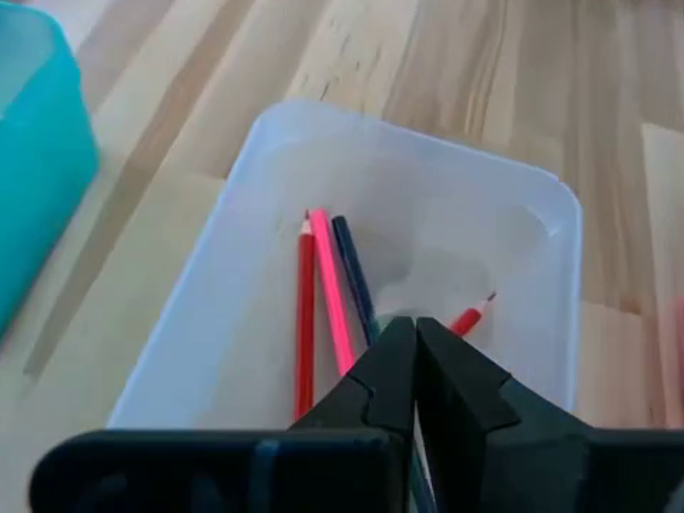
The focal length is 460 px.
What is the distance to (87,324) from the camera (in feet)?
0.68

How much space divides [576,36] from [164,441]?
0.40 meters

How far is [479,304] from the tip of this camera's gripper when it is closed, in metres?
0.12

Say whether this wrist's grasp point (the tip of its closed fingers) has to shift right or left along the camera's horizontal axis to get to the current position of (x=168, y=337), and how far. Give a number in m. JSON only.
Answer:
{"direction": "left", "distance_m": 0.072}

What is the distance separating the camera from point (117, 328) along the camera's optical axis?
20.8 cm

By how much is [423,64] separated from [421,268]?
0.15 m

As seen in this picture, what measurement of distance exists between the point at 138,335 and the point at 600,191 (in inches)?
10.31

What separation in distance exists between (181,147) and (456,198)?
150mm

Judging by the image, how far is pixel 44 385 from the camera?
0.20 meters

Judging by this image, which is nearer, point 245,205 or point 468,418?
point 468,418

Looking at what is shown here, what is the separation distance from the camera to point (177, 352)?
0.521 feet

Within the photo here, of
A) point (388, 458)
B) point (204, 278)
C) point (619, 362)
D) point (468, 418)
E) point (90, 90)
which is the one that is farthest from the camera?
point (90, 90)

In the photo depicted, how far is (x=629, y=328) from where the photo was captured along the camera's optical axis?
0.23 meters

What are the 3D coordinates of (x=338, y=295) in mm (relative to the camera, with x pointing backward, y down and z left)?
(-215, 18, 1)

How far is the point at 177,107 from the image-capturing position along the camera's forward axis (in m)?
0.27

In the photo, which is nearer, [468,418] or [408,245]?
[468,418]

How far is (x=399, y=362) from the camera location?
0.08 m

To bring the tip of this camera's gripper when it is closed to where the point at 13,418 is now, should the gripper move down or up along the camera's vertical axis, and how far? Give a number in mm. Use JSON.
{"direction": "down", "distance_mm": 43}

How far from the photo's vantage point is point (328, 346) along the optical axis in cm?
20.8

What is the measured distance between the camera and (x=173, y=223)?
0.769ft

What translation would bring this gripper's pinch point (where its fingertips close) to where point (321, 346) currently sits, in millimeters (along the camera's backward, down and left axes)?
(-100, 21, 28)

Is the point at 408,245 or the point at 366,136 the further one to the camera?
the point at 408,245

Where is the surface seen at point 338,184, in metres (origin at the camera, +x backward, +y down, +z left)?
(-0.236, -0.036, 0.001)

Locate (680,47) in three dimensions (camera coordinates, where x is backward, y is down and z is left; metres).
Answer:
(-0.342, -0.165, -0.267)

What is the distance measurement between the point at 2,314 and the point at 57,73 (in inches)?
3.93

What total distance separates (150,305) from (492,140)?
0.21 meters

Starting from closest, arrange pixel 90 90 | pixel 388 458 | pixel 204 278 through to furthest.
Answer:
pixel 388 458
pixel 204 278
pixel 90 90
